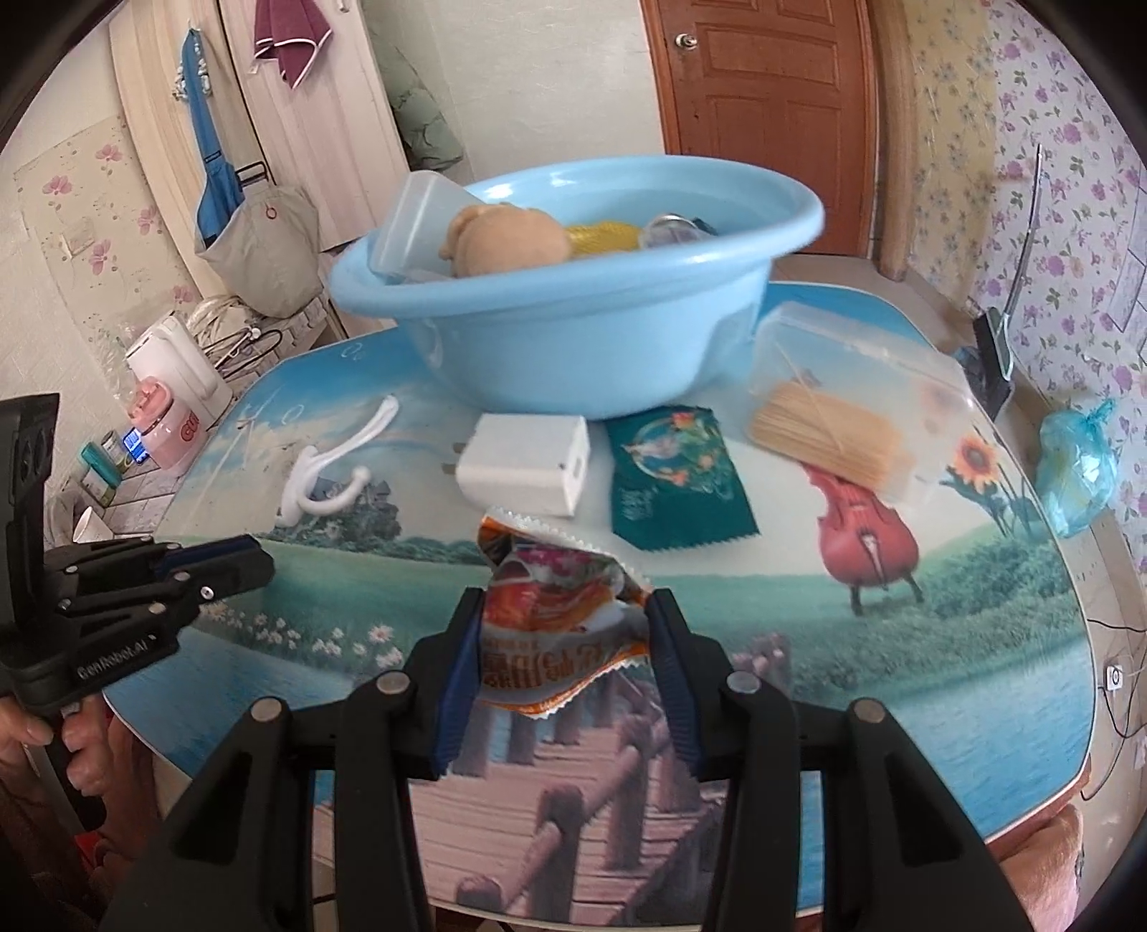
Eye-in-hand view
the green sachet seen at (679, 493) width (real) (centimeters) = 4.9
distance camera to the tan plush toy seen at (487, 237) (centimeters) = 13.8
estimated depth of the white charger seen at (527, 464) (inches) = 6.4
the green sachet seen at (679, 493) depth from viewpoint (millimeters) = 164
